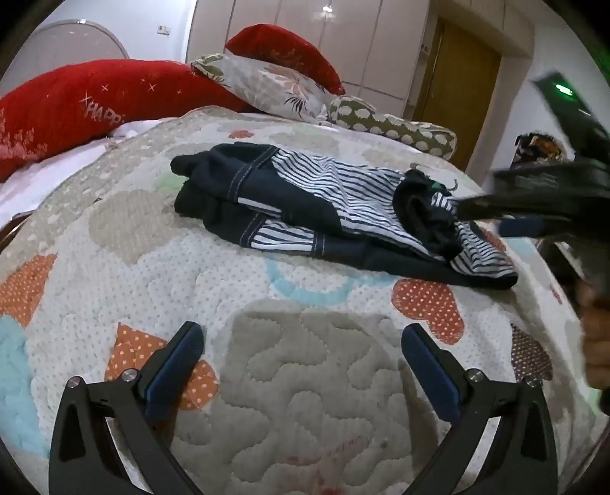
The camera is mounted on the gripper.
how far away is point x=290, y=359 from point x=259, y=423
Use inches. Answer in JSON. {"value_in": 1.3}
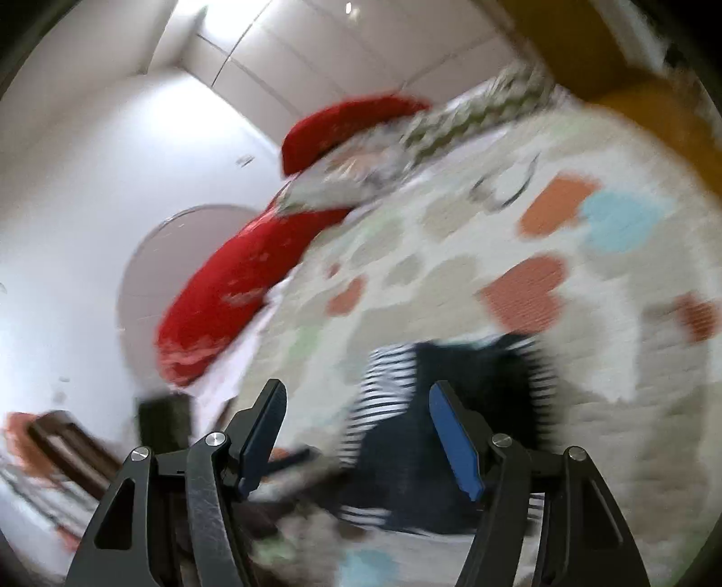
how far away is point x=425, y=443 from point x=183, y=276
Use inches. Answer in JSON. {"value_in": 70.8}
